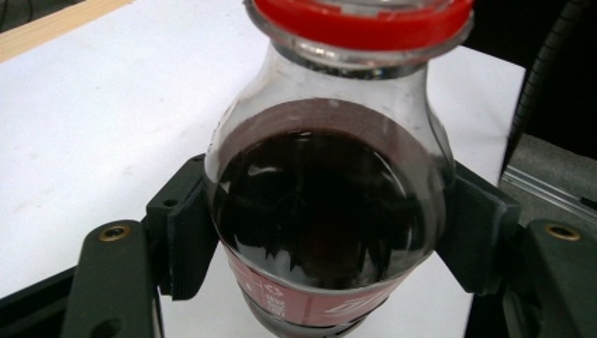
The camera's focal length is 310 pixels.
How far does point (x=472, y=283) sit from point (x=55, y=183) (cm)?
28.9
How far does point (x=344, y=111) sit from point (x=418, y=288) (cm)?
19.8
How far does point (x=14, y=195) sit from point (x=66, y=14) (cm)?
29.1
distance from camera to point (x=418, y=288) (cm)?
21.6
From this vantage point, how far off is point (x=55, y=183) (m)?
0.241
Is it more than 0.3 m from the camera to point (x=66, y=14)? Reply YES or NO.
YES
